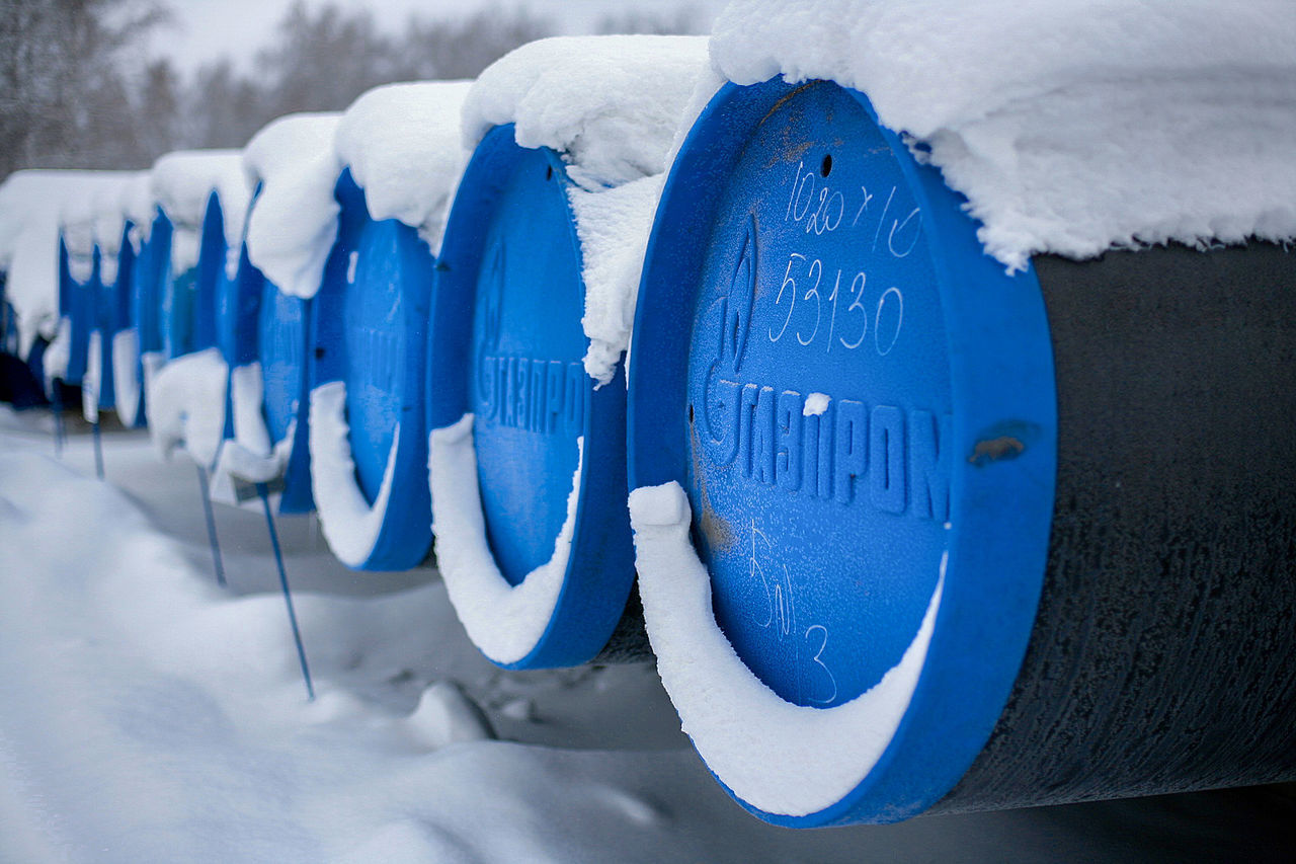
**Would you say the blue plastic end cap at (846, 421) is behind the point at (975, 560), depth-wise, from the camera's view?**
yep

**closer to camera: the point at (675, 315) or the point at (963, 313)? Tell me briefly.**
It looks like the point at (963, 313) is nearer.

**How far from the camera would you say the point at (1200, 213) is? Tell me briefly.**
The camera is 1.75 m from the point at (1200, 213).

